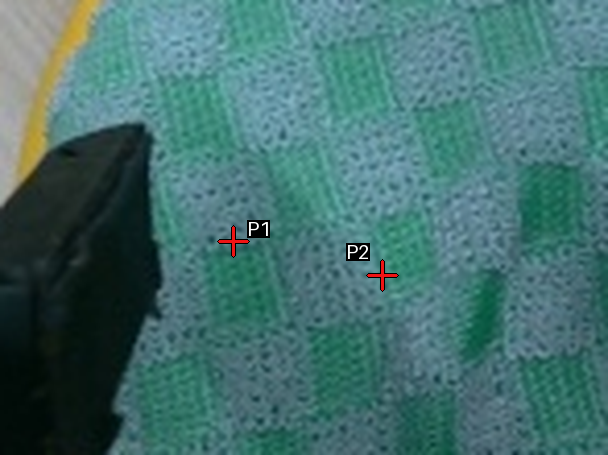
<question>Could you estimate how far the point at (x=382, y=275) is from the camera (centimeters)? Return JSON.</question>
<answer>{"result_cm": 11.4}</answer>
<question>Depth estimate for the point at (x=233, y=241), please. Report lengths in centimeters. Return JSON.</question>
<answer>{"result_cm": 11.7}</answer>
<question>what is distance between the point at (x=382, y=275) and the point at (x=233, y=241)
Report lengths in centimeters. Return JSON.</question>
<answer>{"result_cm": 2.0}</answer>
